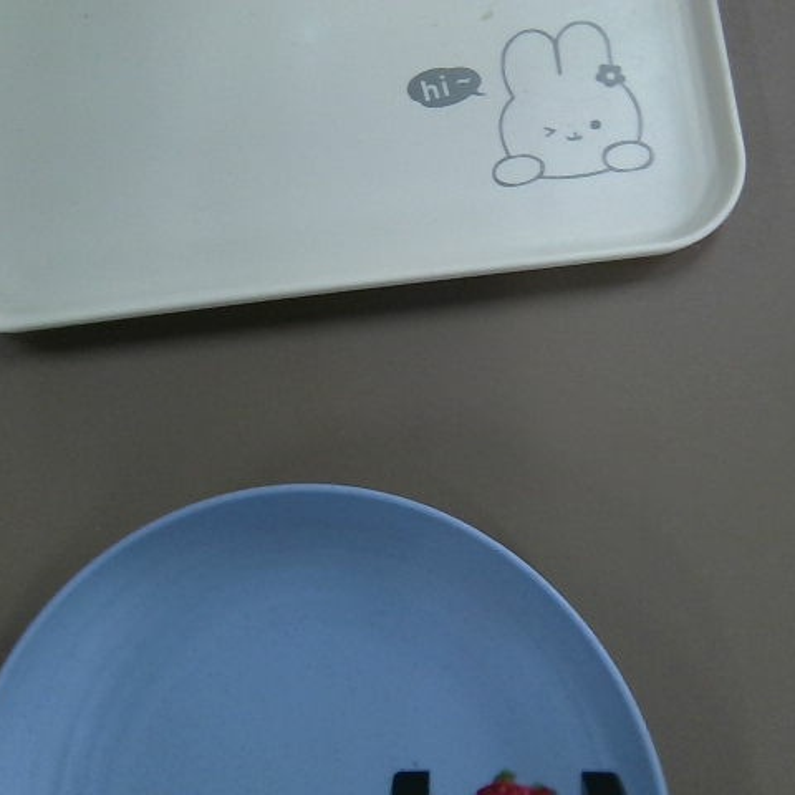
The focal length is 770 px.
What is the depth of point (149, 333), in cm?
29.0
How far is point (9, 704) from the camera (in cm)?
24.1
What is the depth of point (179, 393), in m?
0.285
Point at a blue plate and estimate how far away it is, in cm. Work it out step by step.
Pixel: (284, 638)
Edge pixels: (20, 640), (595, 640)
Size in the image = 595 - 20 = 575 px
True size ~ 18.1 cm
Depth = focal length * true size / size in the image = 770 * 18.1 / 575 = 24.2 cm
